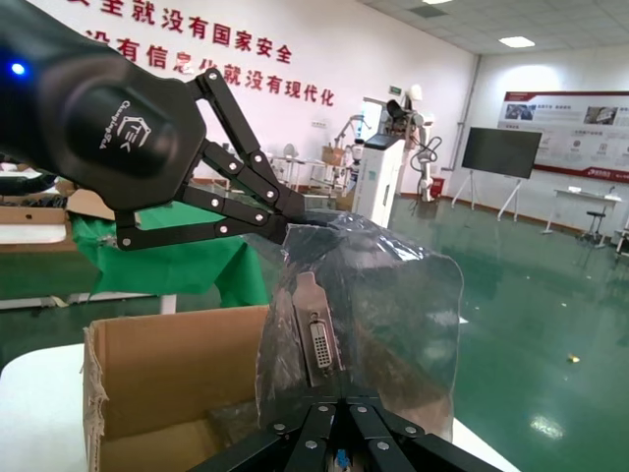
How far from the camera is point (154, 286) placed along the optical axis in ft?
4.304

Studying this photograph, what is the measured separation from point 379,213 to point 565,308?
1.782 metres

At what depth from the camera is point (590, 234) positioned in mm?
5894

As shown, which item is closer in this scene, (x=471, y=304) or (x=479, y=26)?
(x=471, y=304)

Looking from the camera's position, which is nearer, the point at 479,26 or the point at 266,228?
the point at 266,228

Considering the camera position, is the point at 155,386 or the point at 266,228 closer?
the point at 266,228

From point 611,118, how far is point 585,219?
1.532m

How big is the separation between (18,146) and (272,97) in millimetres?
6224

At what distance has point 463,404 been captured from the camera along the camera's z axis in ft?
5.950

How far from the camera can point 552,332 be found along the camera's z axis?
2739 millimetres

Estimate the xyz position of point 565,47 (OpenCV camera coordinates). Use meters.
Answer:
(4.079, -3.127, 6.235)

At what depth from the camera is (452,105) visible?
7554 millimetres

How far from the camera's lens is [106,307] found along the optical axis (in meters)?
2.160

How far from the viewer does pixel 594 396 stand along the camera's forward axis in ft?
6.693

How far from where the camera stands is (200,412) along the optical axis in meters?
0.515

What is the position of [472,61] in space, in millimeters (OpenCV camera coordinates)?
(3087, -3513, 7577)

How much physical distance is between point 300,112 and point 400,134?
338.7 centimetres

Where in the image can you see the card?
(319, 339)
